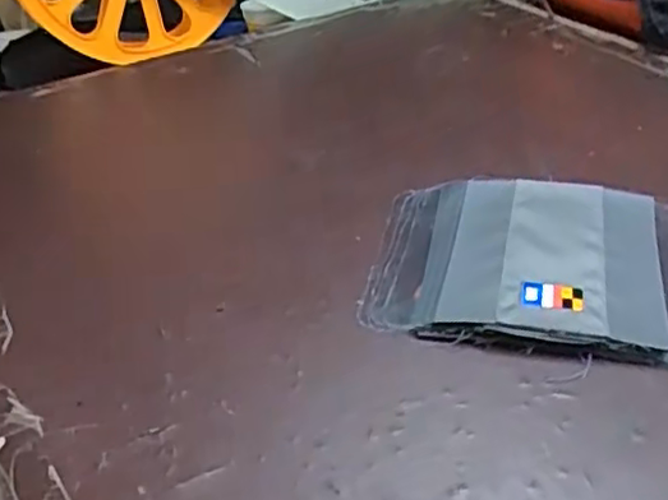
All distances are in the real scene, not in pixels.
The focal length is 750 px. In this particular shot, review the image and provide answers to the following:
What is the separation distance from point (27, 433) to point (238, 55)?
765 millimetres

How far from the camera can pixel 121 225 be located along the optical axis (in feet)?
4.232

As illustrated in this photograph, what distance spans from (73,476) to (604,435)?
0.351m

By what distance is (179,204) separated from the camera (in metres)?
1.278

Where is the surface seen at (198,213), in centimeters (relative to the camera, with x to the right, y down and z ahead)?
(-23.5, -6.3, 130.5)

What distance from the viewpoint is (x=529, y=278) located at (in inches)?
24.11

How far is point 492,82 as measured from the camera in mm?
996

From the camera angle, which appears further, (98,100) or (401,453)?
(98,100)

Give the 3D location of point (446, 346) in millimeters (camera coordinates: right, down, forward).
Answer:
(86, 74, 574)

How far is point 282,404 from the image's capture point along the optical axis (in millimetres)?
537

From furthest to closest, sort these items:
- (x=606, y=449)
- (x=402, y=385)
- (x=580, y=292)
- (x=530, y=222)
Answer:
(x=530, y=222), (x=580, y=292), (x=402, y=385), (x=606, y=449)

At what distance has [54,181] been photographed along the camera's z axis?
1.208 metres

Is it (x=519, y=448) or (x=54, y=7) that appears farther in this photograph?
(x=54, y=7)

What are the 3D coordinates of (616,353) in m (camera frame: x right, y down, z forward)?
(0.207, 0.076, 0.546)

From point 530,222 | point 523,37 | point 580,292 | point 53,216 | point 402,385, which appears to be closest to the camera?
point 402,385

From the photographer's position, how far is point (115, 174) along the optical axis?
3.985 ft

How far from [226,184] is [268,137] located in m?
0.116

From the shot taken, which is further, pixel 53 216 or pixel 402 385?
pixel 53 216

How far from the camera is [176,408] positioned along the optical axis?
0.540 m

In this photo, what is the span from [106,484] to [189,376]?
4.19 inches

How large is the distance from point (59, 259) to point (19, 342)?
168 millimetres

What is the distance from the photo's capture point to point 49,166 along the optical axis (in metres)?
1.181

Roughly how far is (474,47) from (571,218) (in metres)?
0.454
